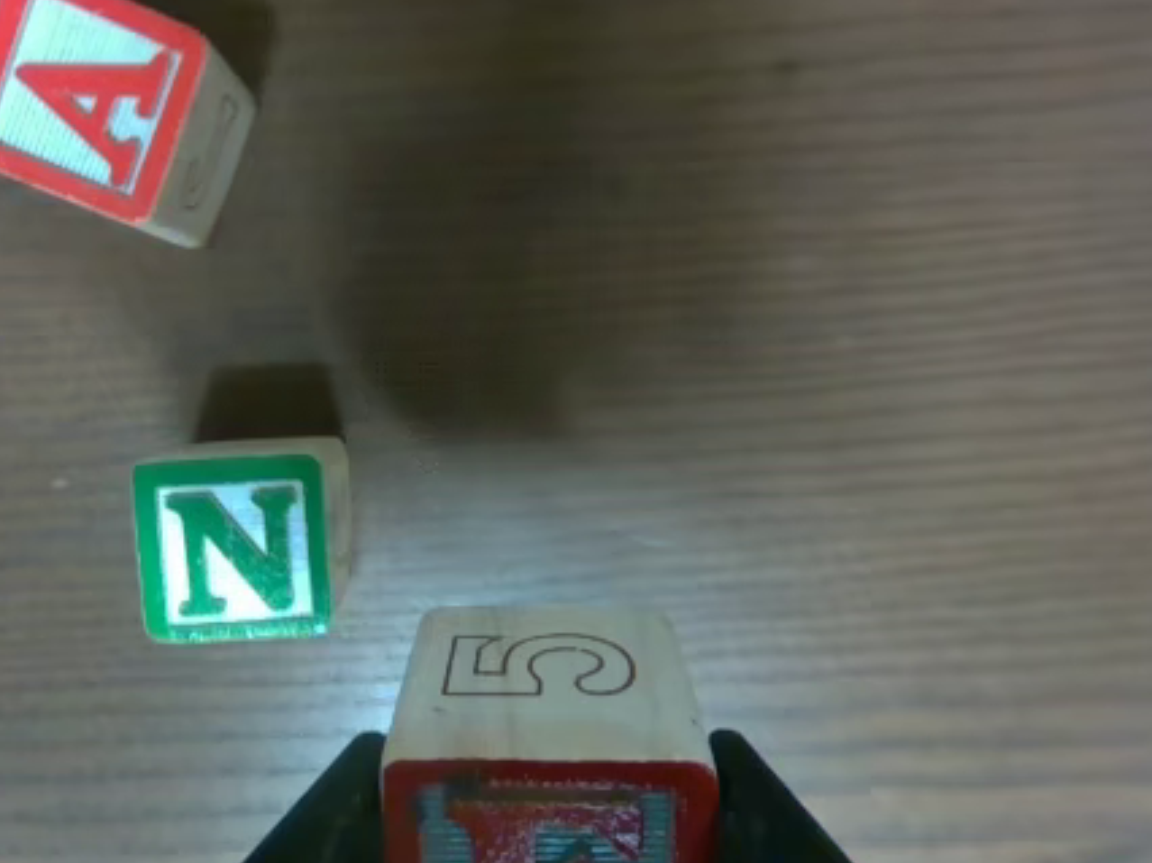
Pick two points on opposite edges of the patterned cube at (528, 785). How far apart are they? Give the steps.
Real span ≈ 2.8 cm
Opposite edges: (382, 785), (715, 785)
Span in the image = 715 - 382 = 333 px
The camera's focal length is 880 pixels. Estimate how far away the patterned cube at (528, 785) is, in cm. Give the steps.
Depth = focal length · real span / span in the image = 880 · 2.8 / 333 = 7.4 cm
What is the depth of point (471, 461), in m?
0.169
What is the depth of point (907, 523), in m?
0.176
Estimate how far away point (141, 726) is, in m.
0.170
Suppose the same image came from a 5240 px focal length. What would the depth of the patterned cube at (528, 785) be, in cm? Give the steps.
Depth = focal length · real span / span in the image = 5240 · 2.8 / 333 = 44.1 cm
